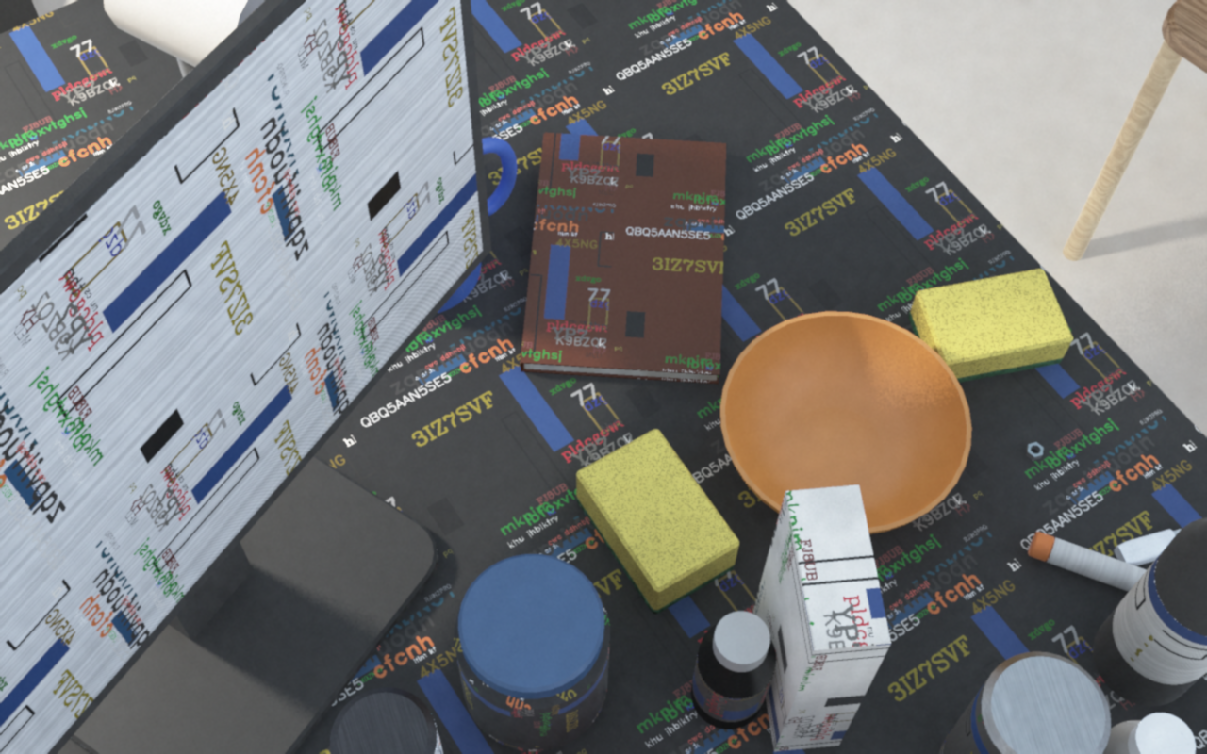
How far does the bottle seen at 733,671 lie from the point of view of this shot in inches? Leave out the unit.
33.2
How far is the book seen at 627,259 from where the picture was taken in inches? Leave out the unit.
41.6
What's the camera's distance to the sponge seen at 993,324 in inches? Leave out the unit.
39.9
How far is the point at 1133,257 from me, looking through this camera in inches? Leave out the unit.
85.1
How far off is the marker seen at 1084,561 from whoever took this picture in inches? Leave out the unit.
37.4
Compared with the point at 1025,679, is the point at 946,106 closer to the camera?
No.
